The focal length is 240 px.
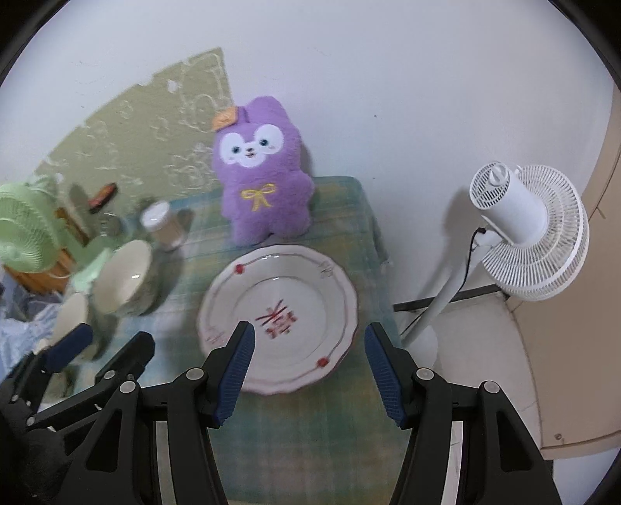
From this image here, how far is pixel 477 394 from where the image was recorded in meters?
0.06

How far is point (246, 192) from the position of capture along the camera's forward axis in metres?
0.30

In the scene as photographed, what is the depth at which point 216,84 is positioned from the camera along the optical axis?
0.896ft

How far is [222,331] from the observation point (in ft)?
0.82

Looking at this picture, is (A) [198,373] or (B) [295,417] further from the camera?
(B) [295,417]

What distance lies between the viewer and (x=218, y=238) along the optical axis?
36.6cm

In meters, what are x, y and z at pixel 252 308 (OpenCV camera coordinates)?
(-0.069, 0.051, 0.283)

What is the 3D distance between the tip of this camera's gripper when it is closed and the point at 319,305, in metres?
0.14

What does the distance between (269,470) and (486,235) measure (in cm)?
49.1

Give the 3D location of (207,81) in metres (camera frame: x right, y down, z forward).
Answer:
(-0.158, -0.288, 0.265)

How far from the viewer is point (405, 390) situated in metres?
0.07

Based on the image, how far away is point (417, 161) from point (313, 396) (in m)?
0.44

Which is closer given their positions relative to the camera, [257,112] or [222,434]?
[222,434]

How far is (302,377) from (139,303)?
0.23m

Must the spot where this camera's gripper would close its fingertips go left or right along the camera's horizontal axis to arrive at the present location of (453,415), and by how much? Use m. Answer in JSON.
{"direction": "right", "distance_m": 0.048}

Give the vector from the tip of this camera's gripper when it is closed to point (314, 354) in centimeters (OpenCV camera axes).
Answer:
(0.5, 5.2, 10.0)

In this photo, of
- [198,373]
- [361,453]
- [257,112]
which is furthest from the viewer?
[257,112]

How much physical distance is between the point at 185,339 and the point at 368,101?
0.45 meters

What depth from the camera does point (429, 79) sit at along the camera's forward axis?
270 millimetres

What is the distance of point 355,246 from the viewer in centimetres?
32.0

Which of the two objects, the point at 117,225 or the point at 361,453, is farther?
the point at 117,225

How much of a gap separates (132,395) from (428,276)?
84.4 centimetres

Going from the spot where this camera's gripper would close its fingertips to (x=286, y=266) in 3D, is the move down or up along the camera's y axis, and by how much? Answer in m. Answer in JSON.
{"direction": "up", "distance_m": 0.036}

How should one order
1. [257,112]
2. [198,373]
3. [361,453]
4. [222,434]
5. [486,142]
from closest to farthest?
[198,373] < [361,453] < [222,434] < [257,112] < [486,142]

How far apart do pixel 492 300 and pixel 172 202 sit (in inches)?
53.16

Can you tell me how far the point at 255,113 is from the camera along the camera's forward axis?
0.29 metres

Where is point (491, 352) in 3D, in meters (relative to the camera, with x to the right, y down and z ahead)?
(0.829, 0.390, 0.797)
